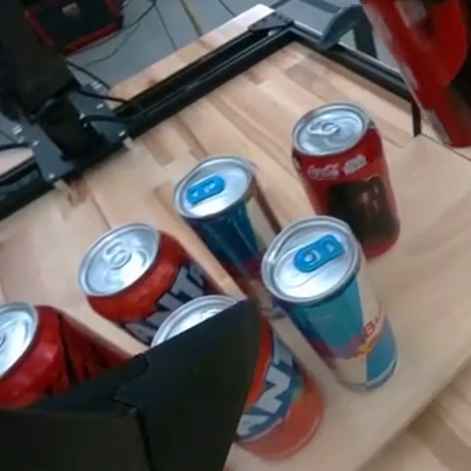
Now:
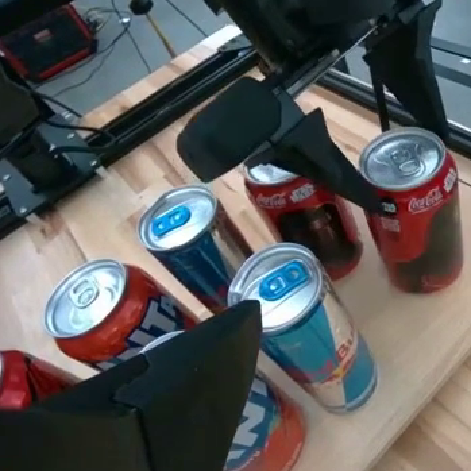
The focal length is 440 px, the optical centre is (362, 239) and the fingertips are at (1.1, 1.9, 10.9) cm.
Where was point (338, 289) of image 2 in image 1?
[370, 266]
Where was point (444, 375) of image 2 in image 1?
[462, 362]
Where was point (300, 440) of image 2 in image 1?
[318, 414]
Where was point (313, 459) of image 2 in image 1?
[330, 434]
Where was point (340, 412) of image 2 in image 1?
[360, 389]
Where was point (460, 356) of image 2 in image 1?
out of view
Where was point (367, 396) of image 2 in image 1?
[387, 375]
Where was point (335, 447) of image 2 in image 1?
[351, 424]
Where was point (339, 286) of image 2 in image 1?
[372, 263]
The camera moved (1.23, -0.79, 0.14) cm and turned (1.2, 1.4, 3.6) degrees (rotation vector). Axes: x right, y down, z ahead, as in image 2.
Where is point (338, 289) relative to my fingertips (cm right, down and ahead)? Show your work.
In image 1: (370, 266)
Lens distortion: too large to triangulate
Estimated depth ≈ 37.5 cm
Right of the camera = (x − centre x) × depth ÷ focal length = (338 − 362) × 37.5 ÷ 440 = -2.0 cm
Down from the camera = (y − centre y) × depth ÷ focal length = (289 − 239) × 37.5 ÷ 440 = 4.3 cm
From the fingertips = (right, down, depth) − fingertips = (-2.0, 4.3, 37.5) − (1.1, 1.9, 10.9) = (-3.1, 2.4, 26.6) cm
Between the fingers? no
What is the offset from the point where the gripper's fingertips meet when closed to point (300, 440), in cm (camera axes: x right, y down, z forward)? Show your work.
In image 1: (318, 414)
Lens distortion: small
Without the rotation = (318, 414) rotated by (-1.2, -1.4, -3.6) degrees = (318, 428)
Shift in x = 318 − 300 = 18 px
Pixels from centre = 318 − 362 = -44 px
Depth = (focal length × move right − pixels from centre × move ahead) ÷ shift = (440 × 1.23 − (-44) × 0.14) ÷ 18 = (541.2 − (-6.16)) ÷ 18 = 547.36 ÷ 18 = 30.4 cm
Right of the camera = (x − centre x) × depth ÷ focal length = (300 − 362) × 30.4 ÷ 440 = -4.3 cm
Down from the camera = (y − centre y) × depth ÷ focal length = (440 − 239) × 30.4 ÷ 440 = 13.9 cm
From the fingertips = (right, down, depth) − fingertips = (-4.3, 13.9, 30.4) − (1.1, 1.9, 10.9) = (-5.4, 12.0, 19.5) cm
Between the fingers? no
